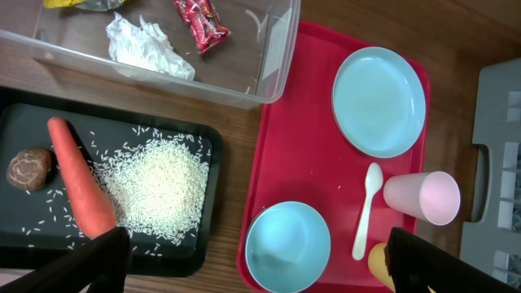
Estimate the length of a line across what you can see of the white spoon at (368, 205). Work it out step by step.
True size ≈ 15.9 cm
Edges: (358, 260), (377, 163)
Size in pixels = sqrt((377 - 358)^2 + (260 - 163)^2) = 99 px
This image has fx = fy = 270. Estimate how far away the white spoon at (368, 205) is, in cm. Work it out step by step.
Depth = focal length * true size / size in pixels = 270 * 15.9 / 99 = 43.4 cm
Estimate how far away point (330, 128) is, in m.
0.424
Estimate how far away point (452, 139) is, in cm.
50.1
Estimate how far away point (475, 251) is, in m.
0.465
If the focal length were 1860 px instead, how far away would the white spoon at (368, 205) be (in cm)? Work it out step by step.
Depth = focal length * true size / size in pixels = 1860 * 15.9 / 99 = 298.7 cm
